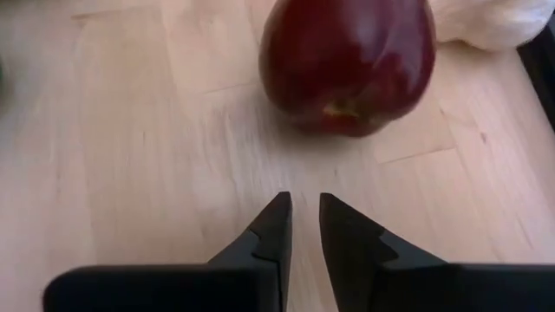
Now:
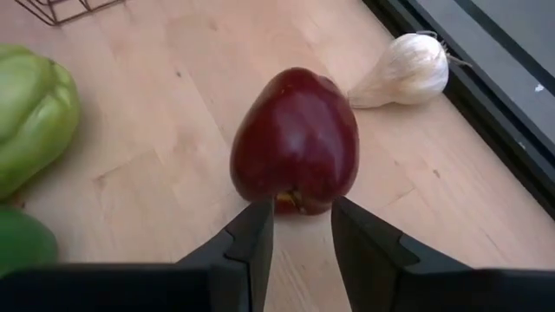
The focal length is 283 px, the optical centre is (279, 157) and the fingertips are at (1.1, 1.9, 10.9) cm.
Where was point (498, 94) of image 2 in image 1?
out of view
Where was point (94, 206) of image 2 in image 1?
[64, 49]
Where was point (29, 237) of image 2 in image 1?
out of view
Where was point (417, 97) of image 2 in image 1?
[499, 35]
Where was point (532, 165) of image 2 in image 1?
out of view
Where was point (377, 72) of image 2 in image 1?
out of view
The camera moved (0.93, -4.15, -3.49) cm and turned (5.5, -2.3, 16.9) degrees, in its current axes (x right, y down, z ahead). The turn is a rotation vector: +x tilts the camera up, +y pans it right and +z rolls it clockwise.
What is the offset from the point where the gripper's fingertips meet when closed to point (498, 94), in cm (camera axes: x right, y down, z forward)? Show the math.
Match in image 1: out of view, so can't triangulate
Depth ≈ 18.9 cm
Right of the camera ≈ 14.8 cm
Down from the camera ≈ -4.3 cm
From the fingertips = (right, down, depth) - fingertips = (14.8, -4.3, 18.9) - (1.1, 1.9, 10.9) = (13.7, -6.2, 8.0) cm
Between the fingers? no
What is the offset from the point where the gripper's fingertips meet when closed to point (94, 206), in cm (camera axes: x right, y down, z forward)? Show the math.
Match in image 1: (64, 49)
Lens distortion: small
With the camera's turn undone = (64, 49) rotated by (-5.5, 2.3, -16.9) degrees = (68, 143)
Shift in y = 143 - 206 = -63 px
Pixels from centre = 143 - 157 = -14 px
Depth = (focal length * move down - pixels from centre * move ahead) / shift = (283 * (-4.15) - (-14) * (-3.49)) / (-63) = (-1174.45 - 48.86) / (-63) = -1223.31 / (-63) = 19.4 cm
Right of the camera ≈ -12.9 cm
Down from the camera ≈ 3.4 cm
From the fingertips = (right, down, depth) - fingertips = (-12.9, 3.4, 19.4) - (1.1, 1.9, 10.9) = (-14.0, 1.5, 8.5) cm
Between the fingers? no
